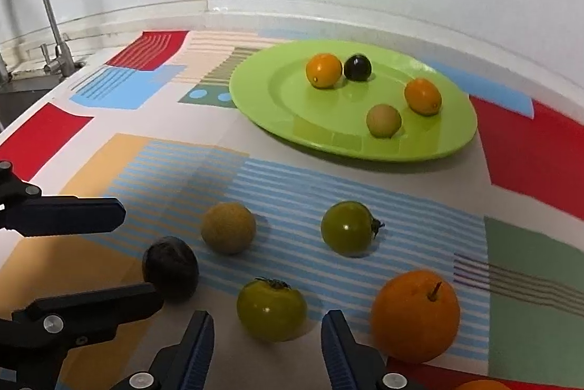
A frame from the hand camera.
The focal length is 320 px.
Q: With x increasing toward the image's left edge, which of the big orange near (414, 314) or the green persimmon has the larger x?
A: the green persimmon
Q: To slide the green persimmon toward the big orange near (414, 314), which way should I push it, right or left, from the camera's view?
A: right
